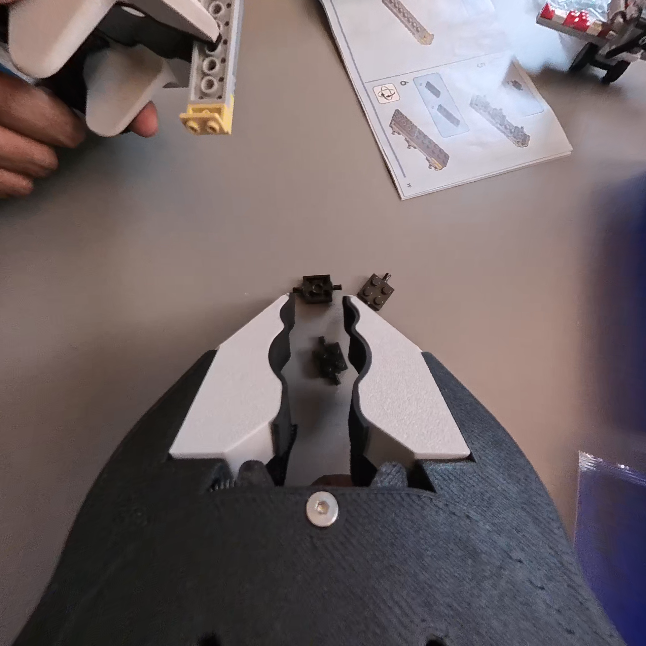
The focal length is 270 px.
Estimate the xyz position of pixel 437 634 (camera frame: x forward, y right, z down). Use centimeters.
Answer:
(3.8, 1.6, 4.4)

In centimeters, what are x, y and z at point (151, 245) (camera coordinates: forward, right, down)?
(16.5, -10.4, -4.7)

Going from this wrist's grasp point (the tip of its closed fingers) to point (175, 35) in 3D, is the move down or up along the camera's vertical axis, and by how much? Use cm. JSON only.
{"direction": "up", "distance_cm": 11.2}

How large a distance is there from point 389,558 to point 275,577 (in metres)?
0.018

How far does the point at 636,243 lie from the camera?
0.174 m

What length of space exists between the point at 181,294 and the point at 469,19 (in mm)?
297

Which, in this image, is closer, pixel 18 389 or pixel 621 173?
pixel 18 389

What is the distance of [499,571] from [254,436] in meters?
0.052

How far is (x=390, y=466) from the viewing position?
6.1 cm

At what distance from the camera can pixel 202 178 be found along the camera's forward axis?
176 millimetres

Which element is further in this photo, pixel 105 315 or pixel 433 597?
pixel 105 315

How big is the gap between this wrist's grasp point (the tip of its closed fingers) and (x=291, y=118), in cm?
13.3

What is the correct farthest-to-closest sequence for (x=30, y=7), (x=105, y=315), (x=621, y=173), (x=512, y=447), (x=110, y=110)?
(x=621, y=173) → (x=105, y=315) → (x=110, y=110) → (x=30, y=7) → (x=512, y=447)

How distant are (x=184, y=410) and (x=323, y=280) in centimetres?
10.7

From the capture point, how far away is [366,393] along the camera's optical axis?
79 millimetres

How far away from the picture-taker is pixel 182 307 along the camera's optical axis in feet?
0.516

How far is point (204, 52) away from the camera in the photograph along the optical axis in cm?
11.0

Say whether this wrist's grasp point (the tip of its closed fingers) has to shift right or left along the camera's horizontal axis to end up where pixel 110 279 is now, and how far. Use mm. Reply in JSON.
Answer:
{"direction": "left", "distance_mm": 123}

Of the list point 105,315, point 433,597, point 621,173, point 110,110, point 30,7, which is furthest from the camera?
point 621,173

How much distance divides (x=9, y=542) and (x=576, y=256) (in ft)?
1.133

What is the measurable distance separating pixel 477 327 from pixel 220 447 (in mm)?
152

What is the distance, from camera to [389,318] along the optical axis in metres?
0.159

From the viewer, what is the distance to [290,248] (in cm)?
16.7

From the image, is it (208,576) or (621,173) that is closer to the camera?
(208,576)

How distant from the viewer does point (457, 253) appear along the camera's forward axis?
17.0 cm

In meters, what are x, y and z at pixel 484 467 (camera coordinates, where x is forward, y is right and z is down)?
(0.062, 0.037, 0.033)

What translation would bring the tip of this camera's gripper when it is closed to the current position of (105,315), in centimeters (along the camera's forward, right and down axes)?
(0.2, -12.3, 1.0)
